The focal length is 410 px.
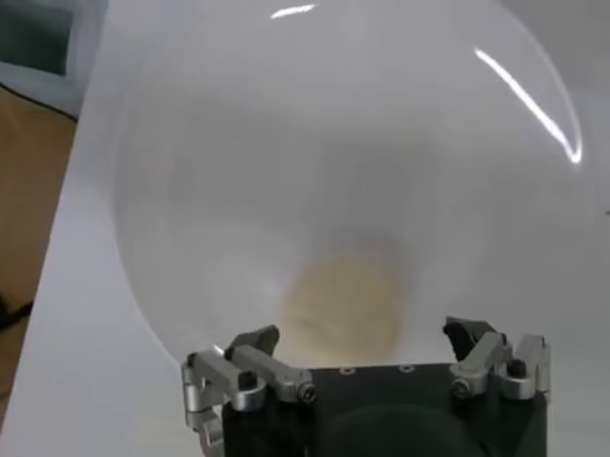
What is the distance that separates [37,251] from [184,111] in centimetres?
92.1

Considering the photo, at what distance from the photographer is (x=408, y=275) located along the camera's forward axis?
0.928ft

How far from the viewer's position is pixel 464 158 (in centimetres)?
28.1

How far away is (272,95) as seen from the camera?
28.4 centimetres

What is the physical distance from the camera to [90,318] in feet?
0.943

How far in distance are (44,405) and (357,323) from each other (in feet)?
0.714

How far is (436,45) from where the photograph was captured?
0.279m

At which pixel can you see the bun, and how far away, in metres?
(341, 302), 0.280 metres

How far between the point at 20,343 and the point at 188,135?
991mm

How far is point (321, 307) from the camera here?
28.1 centimetres

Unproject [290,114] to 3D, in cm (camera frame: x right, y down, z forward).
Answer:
(-1.0, -7.8, 28.5)

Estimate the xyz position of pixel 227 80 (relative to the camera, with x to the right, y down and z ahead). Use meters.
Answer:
(-0.051, -0.099, 0.281)

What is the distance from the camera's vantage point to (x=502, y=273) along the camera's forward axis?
0.914 ft

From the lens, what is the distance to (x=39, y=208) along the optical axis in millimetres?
1015

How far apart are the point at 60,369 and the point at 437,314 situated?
0.260 meters
